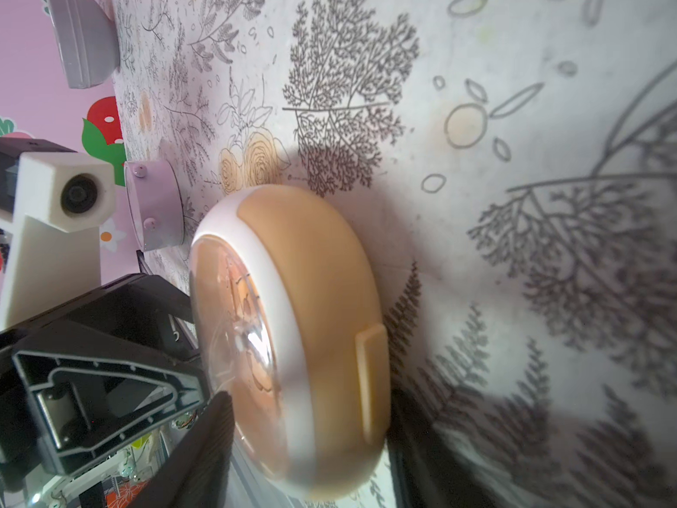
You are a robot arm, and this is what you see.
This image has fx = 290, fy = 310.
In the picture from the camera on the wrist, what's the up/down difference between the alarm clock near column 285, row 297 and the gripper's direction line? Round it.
It's 4cm up.
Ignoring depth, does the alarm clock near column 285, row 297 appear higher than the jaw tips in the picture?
Yes.
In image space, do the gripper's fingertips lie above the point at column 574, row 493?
Yes.
